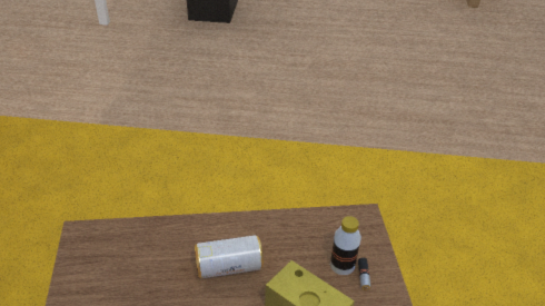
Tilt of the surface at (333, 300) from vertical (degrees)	90
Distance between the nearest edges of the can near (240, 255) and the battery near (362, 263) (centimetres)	18
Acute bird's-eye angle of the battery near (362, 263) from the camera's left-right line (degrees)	89
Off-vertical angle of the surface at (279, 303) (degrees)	0
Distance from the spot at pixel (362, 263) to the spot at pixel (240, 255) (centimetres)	24
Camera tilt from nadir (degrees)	50
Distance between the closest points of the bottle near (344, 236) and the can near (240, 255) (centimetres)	13
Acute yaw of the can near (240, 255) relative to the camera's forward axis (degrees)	76
